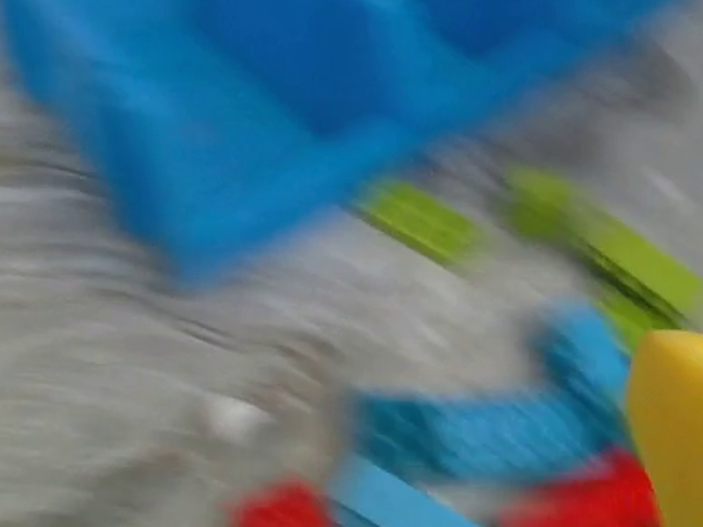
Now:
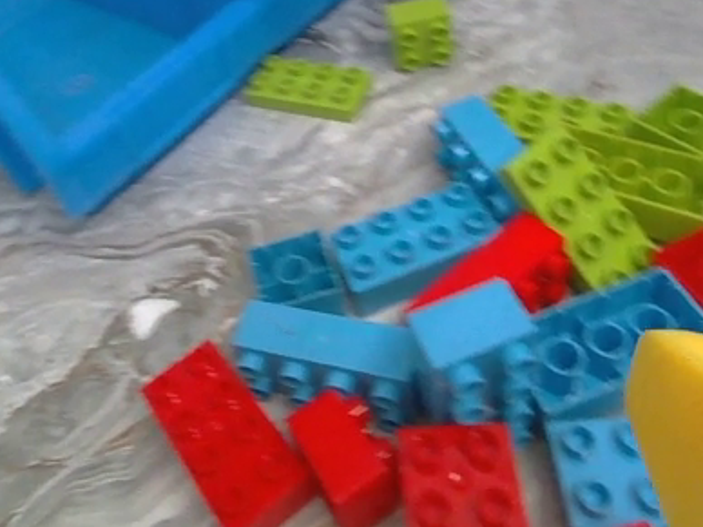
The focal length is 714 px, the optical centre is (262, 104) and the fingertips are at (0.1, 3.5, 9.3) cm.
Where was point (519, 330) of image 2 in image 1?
out of view
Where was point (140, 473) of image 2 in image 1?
out of view
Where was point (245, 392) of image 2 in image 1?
out of view
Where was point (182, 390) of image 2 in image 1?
[269, 524]
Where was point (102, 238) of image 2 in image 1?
[193, 312]
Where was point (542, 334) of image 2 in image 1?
out of view
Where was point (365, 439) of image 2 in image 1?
out of view
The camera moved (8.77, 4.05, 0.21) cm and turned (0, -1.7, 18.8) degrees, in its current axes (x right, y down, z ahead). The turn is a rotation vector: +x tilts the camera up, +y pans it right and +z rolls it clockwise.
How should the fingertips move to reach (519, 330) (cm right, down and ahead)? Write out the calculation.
Match in image 1: out of view, so can't triangulate
Estimated depth ≈ 19.8 cm
Right of the camera = (x - centre x) * depth / focal length = (519 - 262) * 19.8 / 714 = 7.1 cm
Down from the camera = (y - centre y) * depth / focal length = (330 - 104) * 19.8 / 714 = 6.3 cm
Offset = (right, down, depth) - fingertips = (7.1, 6.3, 19.8) - (0.1, 3.5, 9.3) = (7.0, 2.8, 10.5) cm
Would closing now pinch that exact spot? no
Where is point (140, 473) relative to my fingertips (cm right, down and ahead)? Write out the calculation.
Match in image 1: out of view, so can't triangulate
Estimated depth ≈ 25.3 cm
Right of the camera = (x - centre x) * depth / focal length = (140 - 262) * 25.3 / 714 = -4.3 cm
Down from the camera = (y - centre y) * depth / focal length = (473 - 104) * 25.3 / 714 = 13.1 cm
Offset = (right, down, depth) - fingertips = (-4.3, 13.1, 25.3) - (0.1, 3.5, 9.3) = (-4.4, 9.6, 16.0) cm
Would closing now pinch that exact spot? no
